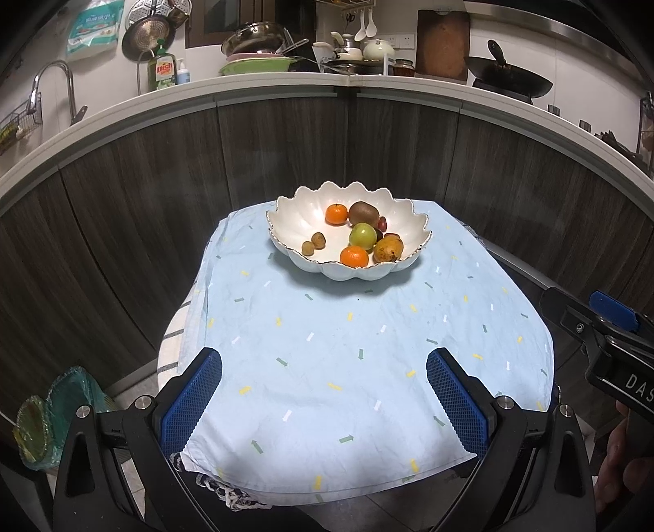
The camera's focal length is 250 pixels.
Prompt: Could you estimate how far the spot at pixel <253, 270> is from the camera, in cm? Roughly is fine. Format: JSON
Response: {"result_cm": 40}

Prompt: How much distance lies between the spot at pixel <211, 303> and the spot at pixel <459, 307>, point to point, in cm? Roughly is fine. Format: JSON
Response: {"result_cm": 37}

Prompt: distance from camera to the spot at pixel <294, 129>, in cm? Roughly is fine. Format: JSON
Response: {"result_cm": 62}

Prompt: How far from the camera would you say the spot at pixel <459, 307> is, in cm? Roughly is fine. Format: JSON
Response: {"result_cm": 34}

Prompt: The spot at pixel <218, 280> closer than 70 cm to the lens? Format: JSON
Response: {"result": true}

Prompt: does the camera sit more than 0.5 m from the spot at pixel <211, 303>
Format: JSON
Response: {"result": false}

